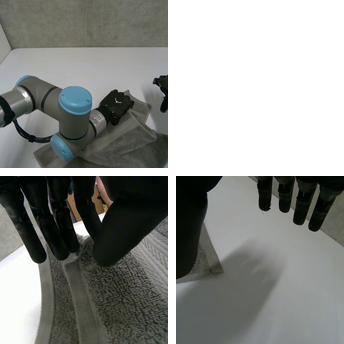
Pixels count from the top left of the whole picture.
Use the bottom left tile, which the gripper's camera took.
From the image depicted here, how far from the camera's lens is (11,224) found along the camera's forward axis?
74.4 cm

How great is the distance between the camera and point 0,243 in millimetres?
677

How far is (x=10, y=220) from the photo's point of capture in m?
0.743

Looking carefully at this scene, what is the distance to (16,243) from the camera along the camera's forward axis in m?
0.757

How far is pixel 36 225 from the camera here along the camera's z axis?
2.894 ft

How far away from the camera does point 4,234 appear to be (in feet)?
2.307

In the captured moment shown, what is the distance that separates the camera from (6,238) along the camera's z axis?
2.321 feet
